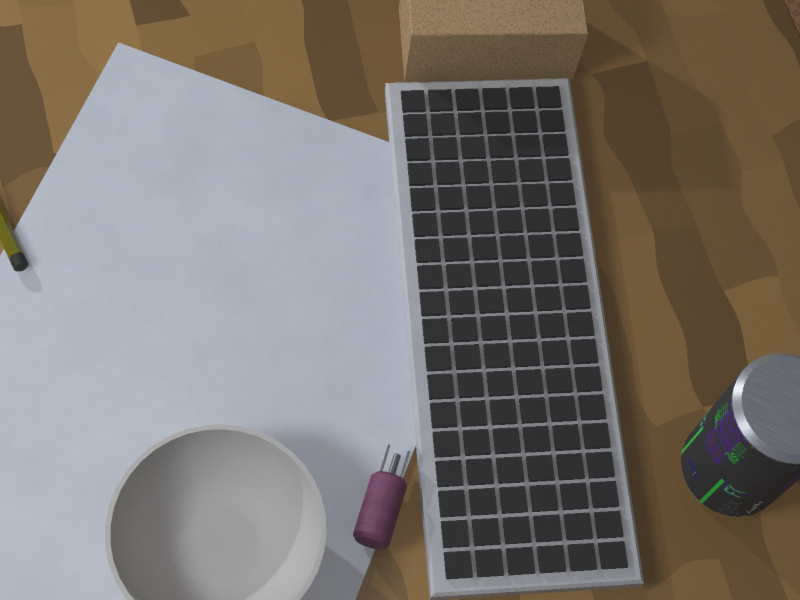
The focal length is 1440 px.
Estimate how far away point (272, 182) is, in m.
0.971
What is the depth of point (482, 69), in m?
1.003
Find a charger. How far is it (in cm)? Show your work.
Position in the image: (381, 505)
Opposite edges: (369, 546), (397, 453)
Apparent span = √((397 - 369)² + (546 - 453)²) = 97 px
Real span ≈ 6.2 cm
Depth = focal length · real span / apparent span = 1440 · 6.2 / 97 = 92.0 cm
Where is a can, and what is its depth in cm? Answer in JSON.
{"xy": [748, 440], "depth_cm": 79.9}
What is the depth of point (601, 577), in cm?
86.8
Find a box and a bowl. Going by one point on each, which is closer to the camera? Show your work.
Box: at (491, 39), depth ≈ 96.9 cm
Bowl: at (216, 519), depth ≈ 87.2 cm
Compare the depths: 87.2 < 96.9
Closer: bowl
